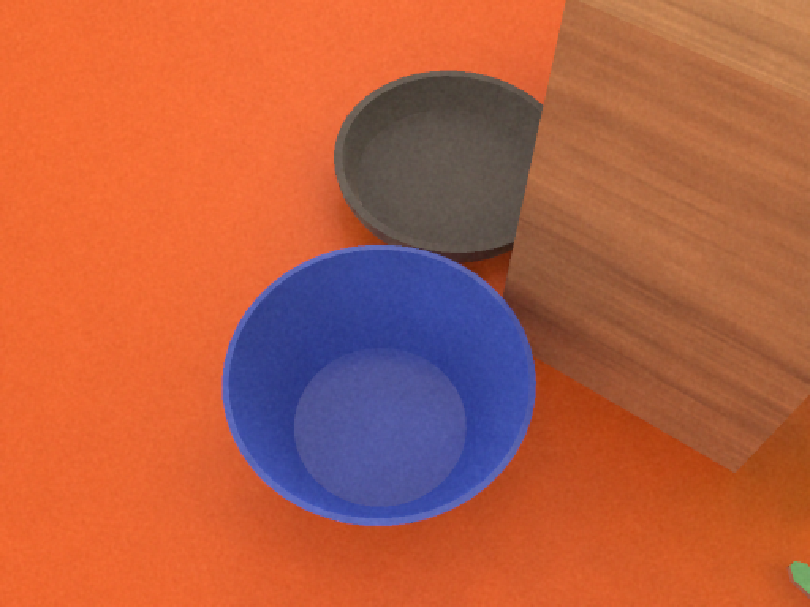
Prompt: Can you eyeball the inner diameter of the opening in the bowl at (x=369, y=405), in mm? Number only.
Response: 80

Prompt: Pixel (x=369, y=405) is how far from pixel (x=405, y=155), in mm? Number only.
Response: 105

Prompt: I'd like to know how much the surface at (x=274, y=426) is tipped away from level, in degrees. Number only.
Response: 64

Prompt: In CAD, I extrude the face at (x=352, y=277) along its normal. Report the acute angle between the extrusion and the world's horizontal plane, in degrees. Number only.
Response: 21

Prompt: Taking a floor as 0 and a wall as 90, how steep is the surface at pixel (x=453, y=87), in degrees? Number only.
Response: 74

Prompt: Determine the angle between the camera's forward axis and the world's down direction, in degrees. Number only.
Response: 32

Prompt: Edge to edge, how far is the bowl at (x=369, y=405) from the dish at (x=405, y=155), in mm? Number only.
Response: 26

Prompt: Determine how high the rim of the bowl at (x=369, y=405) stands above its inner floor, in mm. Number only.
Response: 34

